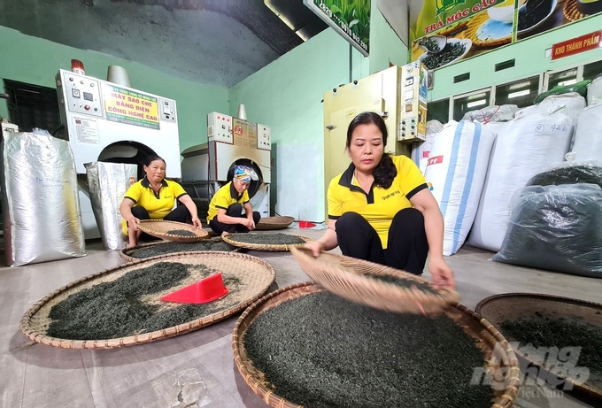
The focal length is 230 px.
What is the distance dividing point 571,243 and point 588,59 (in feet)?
9.02

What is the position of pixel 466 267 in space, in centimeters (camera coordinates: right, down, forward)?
(94, 36, 131)

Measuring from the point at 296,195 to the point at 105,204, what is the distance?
2.18 m

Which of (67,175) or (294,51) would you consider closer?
(67,175)

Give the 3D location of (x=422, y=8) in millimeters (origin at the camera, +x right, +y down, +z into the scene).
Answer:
(1841, -2959, 3484)

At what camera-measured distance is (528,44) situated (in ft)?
9.12

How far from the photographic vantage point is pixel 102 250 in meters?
1.79

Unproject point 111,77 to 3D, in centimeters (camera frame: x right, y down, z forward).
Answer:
(-198, -133, 242)

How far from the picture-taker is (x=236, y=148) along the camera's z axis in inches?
122

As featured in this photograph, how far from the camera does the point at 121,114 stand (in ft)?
7.30

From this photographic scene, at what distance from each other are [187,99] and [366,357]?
14.6ft

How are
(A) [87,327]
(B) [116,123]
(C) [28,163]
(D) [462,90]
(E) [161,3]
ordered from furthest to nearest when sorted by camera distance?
(D) [462,90] > (E) [161,3] > (B) [116,123] > (C) [28,163] > (A) [87,327]

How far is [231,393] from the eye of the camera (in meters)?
0.48

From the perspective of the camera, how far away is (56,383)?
0.50m

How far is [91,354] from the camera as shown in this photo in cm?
60

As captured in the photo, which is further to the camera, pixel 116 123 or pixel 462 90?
pixel 462 90

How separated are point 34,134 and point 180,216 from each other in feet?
3.33

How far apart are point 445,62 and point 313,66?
79.0 inches

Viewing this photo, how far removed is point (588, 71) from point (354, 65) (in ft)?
8.04

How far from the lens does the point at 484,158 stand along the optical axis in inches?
64.7

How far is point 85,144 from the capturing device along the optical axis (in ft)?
6.59

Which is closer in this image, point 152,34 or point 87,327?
point 87,327

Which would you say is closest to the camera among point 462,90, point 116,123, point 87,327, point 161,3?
point 87,327
